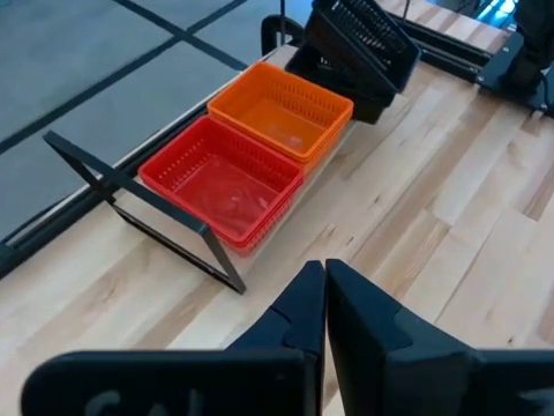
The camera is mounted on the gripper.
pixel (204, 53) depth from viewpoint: 2163 millimeters
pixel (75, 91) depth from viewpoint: 2002 millimeters
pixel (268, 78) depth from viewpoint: 537 millimeters
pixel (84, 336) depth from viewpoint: 436 millimeters
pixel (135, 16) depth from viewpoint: 2398 millimeters
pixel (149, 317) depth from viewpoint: 447 millimeters
